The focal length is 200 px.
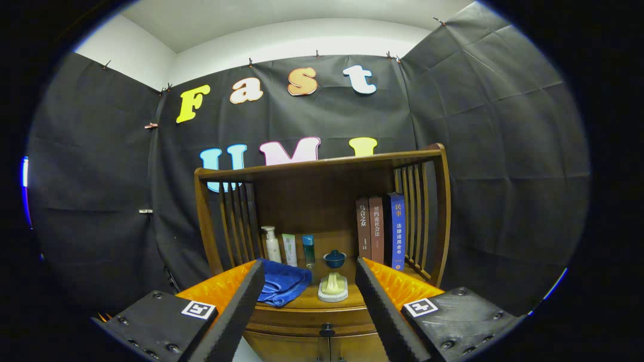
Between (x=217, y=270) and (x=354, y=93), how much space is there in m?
1.37

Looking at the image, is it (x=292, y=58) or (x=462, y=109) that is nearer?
(x=462, y=109)

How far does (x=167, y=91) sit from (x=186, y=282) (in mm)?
1818

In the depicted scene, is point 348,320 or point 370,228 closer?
point 348,320

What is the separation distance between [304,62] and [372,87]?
0.57 m

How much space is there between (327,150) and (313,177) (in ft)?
1.65

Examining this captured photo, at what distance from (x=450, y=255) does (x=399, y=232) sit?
670mm

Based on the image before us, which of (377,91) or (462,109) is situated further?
(377,91)

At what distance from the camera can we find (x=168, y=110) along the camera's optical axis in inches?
43.32

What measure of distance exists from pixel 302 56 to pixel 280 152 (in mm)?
975

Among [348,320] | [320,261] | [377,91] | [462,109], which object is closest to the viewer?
[348,320]

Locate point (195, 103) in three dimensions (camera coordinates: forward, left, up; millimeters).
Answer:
(1152, 952, 694)

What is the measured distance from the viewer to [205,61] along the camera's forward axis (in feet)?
4.17

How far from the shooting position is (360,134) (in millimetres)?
1189

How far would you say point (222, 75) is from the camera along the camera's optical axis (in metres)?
1.21

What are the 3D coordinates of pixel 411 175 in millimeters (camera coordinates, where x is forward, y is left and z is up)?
(549, -271, 18)

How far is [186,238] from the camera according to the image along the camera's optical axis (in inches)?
40.75

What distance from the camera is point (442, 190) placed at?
1.217 ft

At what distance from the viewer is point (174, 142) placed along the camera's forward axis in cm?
108.0

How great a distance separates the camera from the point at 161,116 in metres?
1.08

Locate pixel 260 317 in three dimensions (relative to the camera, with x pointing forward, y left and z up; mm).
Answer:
(360, 149, -400)

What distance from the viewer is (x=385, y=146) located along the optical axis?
1.18 meters

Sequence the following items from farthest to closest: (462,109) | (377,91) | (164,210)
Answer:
1. (377,91)
2. (164,210)
3. (462,109)
